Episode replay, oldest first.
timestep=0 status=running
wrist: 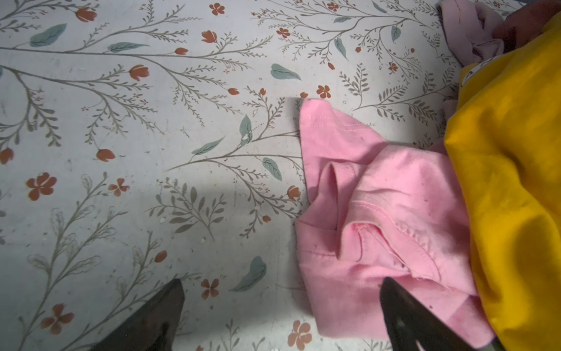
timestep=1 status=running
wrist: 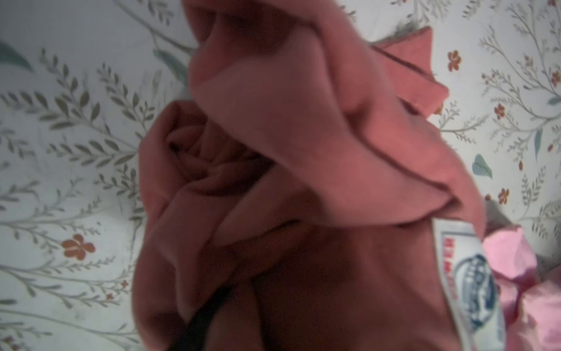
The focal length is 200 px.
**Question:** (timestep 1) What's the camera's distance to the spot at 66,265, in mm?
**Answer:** 113 millimeters

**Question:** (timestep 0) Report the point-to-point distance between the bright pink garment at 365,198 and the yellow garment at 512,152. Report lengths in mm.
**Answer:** 102 millimeters

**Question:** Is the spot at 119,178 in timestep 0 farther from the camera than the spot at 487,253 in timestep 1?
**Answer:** no

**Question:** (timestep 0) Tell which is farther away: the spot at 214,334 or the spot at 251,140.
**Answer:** the spot at 251,140

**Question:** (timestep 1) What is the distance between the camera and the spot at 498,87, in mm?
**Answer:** 190 millimeters

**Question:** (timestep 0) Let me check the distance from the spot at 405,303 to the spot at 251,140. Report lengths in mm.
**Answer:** 144 millimeters

